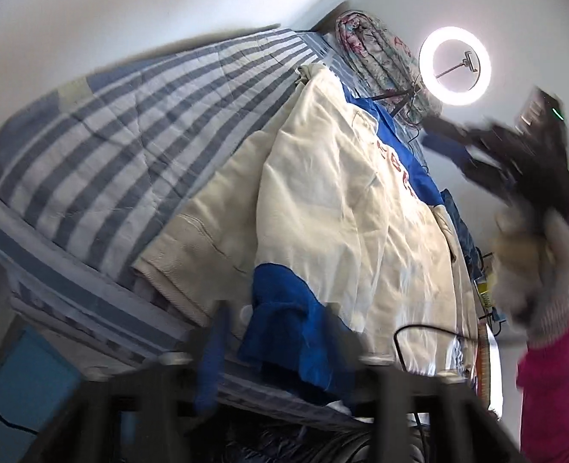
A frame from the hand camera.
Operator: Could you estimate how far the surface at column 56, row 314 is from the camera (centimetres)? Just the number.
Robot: 8.9
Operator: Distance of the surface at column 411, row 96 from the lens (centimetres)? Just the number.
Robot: 67.0
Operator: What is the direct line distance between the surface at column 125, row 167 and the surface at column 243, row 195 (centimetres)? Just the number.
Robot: 8.5
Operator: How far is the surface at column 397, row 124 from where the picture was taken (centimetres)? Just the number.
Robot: 122.3
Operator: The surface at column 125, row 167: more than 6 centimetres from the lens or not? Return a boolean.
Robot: True
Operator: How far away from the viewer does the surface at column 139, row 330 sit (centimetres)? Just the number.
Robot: 11.3
